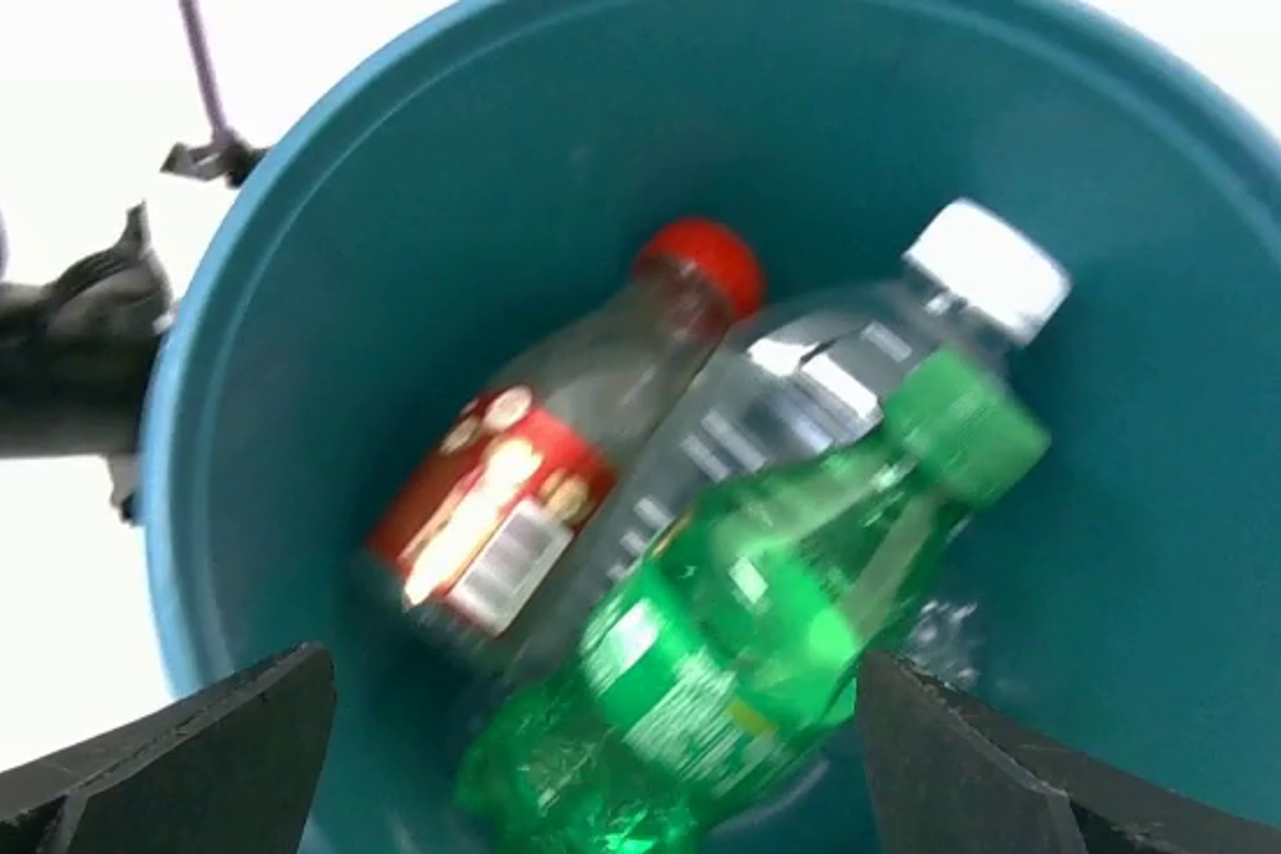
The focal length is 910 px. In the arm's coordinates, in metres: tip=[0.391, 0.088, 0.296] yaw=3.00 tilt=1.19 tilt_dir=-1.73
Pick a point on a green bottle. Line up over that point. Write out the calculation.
Green bottle: at (711, 671)
Going straight down, the gripper lands at: (593, 719)
Gap right in the image ~ 0.025 m
Gap up in the image ~ 0.009 m
Image right, in the arm's axes = (cos(yaw), sin(yaw)) = (cos(3.00), sin(3.00)) = (-0.990, 0.141)
Image up, in the arm's axes = (-sin(yaw), cos(yaw)) = (-0.141, -0.990)
Move = gap right * image right + gap up * image up = 0.025 * (-0.990, 0.141) + 0.009 * (-0.141, -0.990) = (-0.026, -0.005) m
Target = tip + move = (0.391, 0.088) + (-0.026, -0.005) = (0.365, 0.083) m
Length of the move = sqrt((-0.026)**2 + (-0.005)**2) = 0.026 m
Lined up before the move (within 0.02 m)? 0.026 >= 0.02, so no
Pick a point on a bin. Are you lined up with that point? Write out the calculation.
Bin: at (469, 191)
Going straight down, the gripper lands at: (593, 719)
Gap right in the image ~ -0.032 m
Gap up in the image ~ 0.129 m
Image right, in the arm's axes = (cos(yaw), sin(yaw)) = (cos(3.00), sin(3.00)) = (-0.990, 0.141)
Image up, in the arm's axes = (-sin(yaw), cos(yaw)) = (-0.141, -0.990)
Move = gap right * image right + gap up * image up = -0.032 * (-0.990, 0.141) + 0.129 * (-0.141, -0.990) = (0.013, -0.132) m
Target = tip + move = (0.391, 0.088) + (0.013, -0.132) = (0.404, -0.044) m
Length of the move = sqrt(0.013**2 + (-0.132)**2) = 0.133 m
Lined up (within 0.02 m)? 0.133 >= 0.02, so no
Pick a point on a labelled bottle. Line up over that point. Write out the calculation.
Labelled bottle: at (530, 458)
Going straight down, the gripper lands at: (593, 719)
Gap right in the image ~ -0.018 m
Gap up in the image ~ 0.067 m
Image right, in the arm's axes = (cos(yaw), sin(yaw)) = (cos(3.00), sin(3.00)) = (-0.990, 0.141)
Image up, in the arm's axes = (-sin(yaw), cos(yaw)) = (-0.141, -0.990)
Move = gap right * image right + gap up * image up = -0.018 * (-0.990, 0.141) + 0.067 * (-0.141, -0.990) = (0.008, -0.069) m
Target = tip + move = (0.391, 0.088) + (0.008, -0.069) = (0.399, 0.019) m
Length of the move = sqrt(0.008**2 + (-0.069)**2) = 0.069 m
Lined up before the move (within 0.02 m)? 0.069 >= 0.02, so no
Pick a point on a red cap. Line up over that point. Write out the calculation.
Red cap: at (706, 244)
Going straight down, the gripper lands at: (593, 719)
Gap right in the image ~ 0.029 m
Gap up in the image ~ 0.133 m
Image right, in the arm's axes = (cos(yaw), sin(yaw)) = (cos(3.00), sin(3.00)) = (-0.990, 0.141)
Image up, in the arm's axes = (-sin(yaw), cos(yaw)) = (-0.141, -0.990)
Move = gap right * image right + gap up * image up = 0.029 * (-0.990, 0.141) + 0.133 * (-0.141, -0.990) = (-0.047, -0.128) m
Target = tip + move = (0.391, 0.088) + (-0.047, -0.128) = (0.344, -0.040) m
Length of the move = sqrt((-0.047)**2 + (-0.128)**2) = 0.136 m
Lined up before the move (within 0.02 m)? 0.136 >= 0.02, so no
